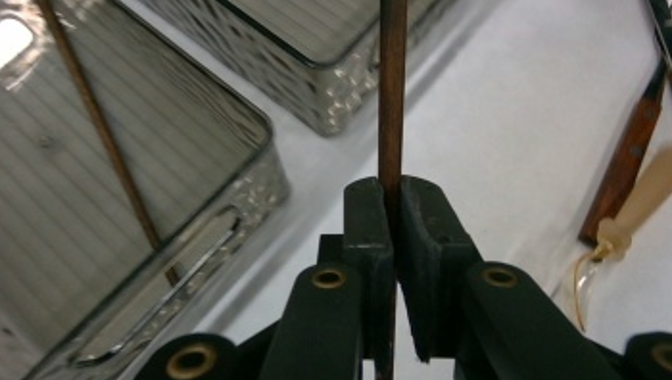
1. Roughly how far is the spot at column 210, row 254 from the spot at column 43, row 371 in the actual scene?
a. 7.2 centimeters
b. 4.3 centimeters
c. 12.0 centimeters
a.
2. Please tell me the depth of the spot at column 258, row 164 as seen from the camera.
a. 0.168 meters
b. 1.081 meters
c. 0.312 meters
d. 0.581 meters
a.
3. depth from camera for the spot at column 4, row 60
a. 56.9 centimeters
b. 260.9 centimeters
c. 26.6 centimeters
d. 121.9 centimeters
c.
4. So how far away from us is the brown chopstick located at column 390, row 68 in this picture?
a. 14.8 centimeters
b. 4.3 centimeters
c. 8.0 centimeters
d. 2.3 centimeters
c.
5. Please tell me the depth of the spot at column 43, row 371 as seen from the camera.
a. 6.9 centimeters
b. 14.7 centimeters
b.
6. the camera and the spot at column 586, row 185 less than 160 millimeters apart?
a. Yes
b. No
b.
